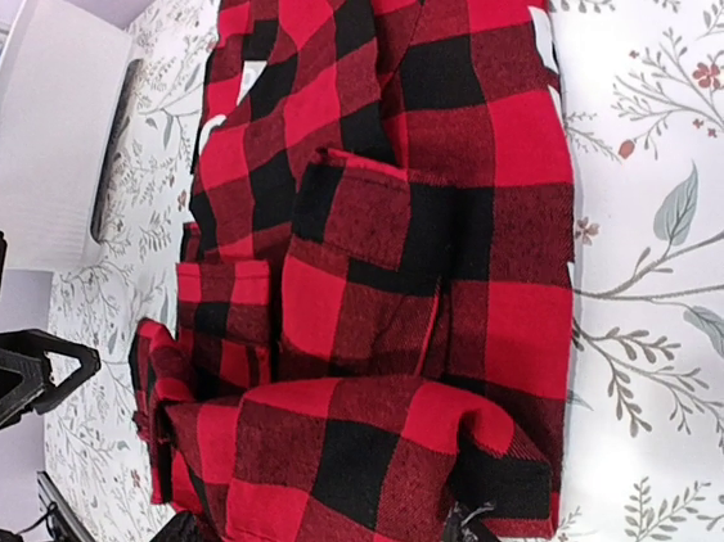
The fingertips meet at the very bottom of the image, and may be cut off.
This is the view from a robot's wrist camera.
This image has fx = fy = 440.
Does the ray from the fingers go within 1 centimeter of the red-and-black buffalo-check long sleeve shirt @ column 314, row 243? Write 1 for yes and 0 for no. 0
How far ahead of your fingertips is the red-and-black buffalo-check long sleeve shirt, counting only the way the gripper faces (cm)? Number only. 12.2
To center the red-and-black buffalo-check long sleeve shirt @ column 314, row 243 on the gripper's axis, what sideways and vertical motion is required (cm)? left 0.1, up 3.1
